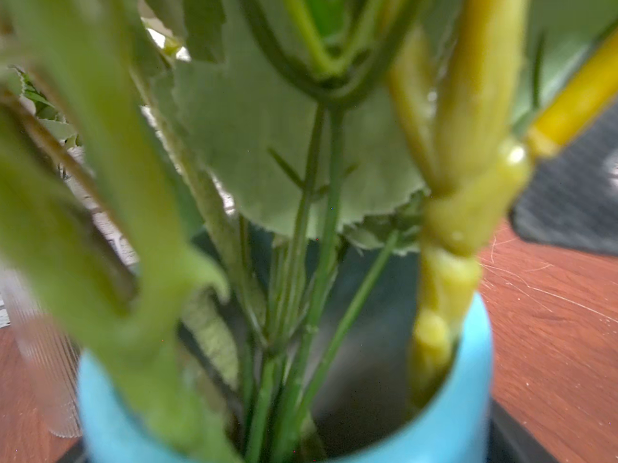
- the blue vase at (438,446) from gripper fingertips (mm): 49
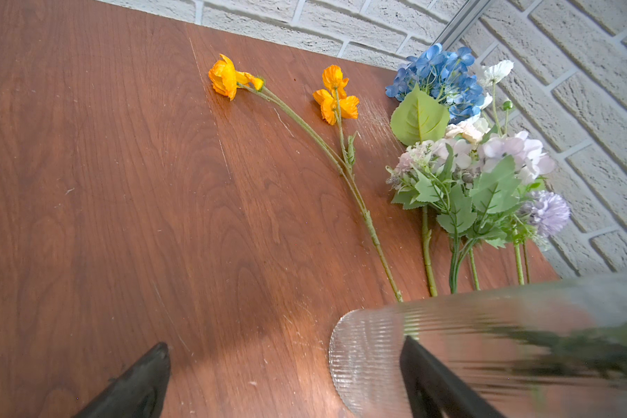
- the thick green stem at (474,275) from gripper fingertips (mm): 378
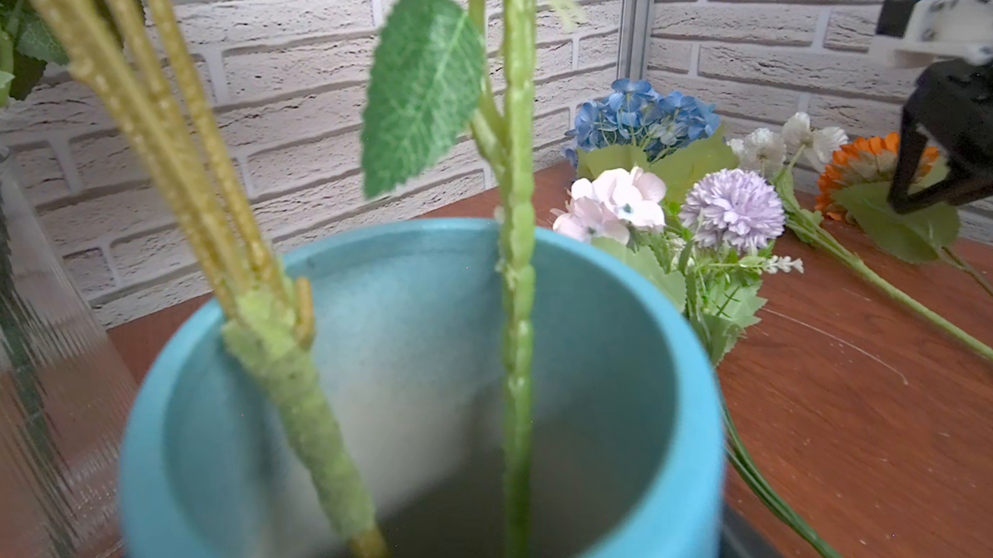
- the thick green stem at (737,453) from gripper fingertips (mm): 258
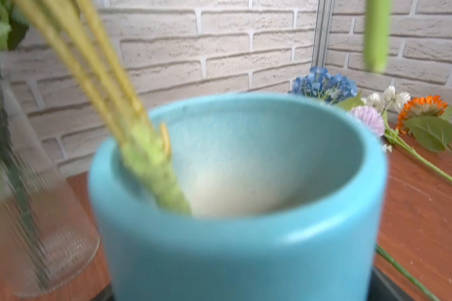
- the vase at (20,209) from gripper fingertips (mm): 248
